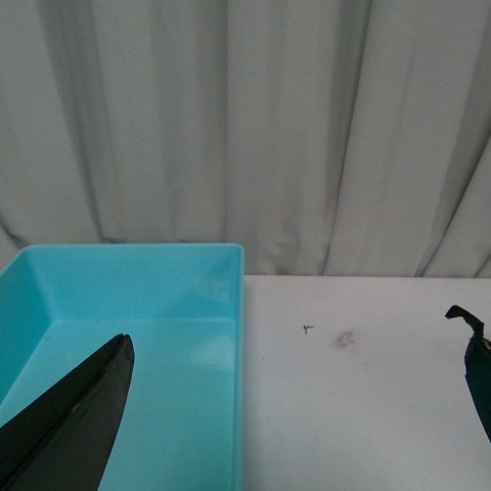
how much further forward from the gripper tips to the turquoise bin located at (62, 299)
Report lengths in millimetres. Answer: 306 millimetres
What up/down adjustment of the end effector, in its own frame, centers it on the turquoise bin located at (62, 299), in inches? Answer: Down by 8.5 inches
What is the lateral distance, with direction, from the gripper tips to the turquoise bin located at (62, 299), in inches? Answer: Left by 9.1 inches
